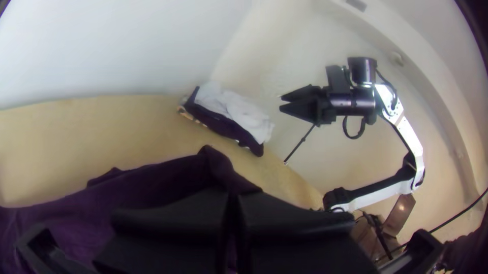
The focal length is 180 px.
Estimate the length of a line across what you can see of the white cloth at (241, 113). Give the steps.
Physical size: about 29.2 cm
Edge pixels: (200, 87), (271, 132)
Apparent size = sqrt((271 - 200)^2 + (132 - 87)^2) = 84 px
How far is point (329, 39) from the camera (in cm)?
144.5
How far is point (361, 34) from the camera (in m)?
1.230
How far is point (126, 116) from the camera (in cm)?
39.6
